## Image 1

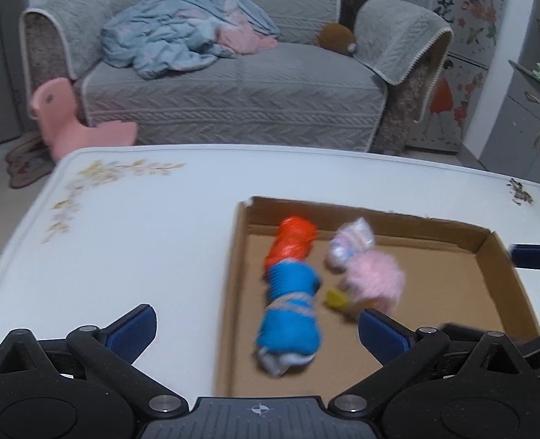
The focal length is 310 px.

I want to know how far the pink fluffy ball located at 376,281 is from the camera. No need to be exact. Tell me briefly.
Somewhere near 10 inches.
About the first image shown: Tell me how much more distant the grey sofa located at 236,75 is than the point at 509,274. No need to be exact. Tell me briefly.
Around 30 inches, I think.
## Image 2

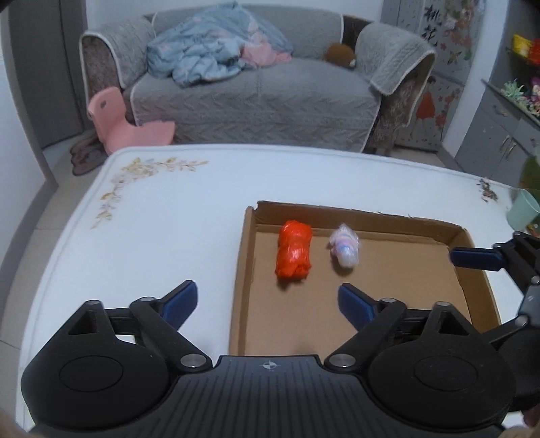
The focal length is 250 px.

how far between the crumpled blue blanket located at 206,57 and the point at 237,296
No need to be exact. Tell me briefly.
Roughly 43 inches.
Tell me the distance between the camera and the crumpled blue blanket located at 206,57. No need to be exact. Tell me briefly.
Approximately 36 inches.
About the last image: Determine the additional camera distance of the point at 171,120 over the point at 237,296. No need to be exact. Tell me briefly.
The point at 171,120 is farther by 31 inches.
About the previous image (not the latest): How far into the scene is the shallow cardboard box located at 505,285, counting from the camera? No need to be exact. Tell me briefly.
Depth: 11 inches.
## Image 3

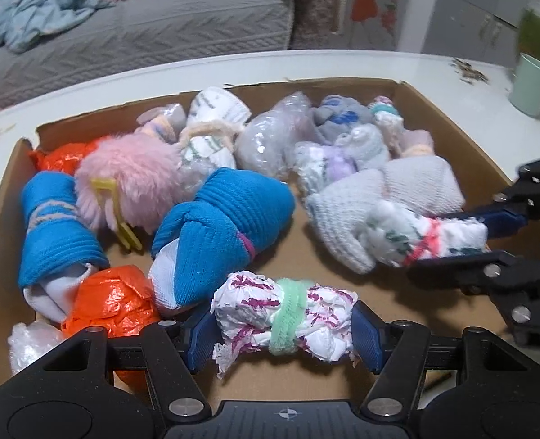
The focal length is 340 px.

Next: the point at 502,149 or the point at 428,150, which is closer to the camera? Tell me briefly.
The point at 428,150 is closer.
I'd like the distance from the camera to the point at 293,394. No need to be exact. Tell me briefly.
That's 6 inches.
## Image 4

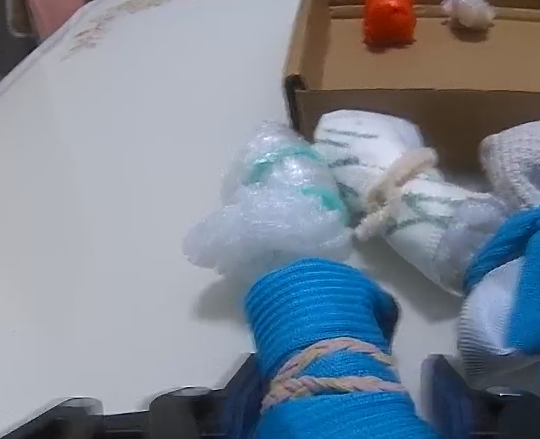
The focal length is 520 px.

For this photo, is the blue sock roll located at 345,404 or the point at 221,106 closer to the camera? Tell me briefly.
The blue sock roll located at 345,404 sits closer.
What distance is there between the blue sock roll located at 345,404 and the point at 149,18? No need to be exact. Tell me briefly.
Approximately 19 inches.
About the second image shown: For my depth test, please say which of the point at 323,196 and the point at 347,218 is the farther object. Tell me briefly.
The point at 323,196 is the more distant one.
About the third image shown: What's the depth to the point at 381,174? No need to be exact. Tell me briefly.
7 inches from the camera.
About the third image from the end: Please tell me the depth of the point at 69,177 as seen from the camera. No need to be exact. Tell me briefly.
That's 45 inches.
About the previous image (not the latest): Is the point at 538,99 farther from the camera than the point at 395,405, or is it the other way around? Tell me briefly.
The point at 538,99 is the more distant one.
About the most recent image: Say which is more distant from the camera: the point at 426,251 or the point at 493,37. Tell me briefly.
It would be the point at 493,37.
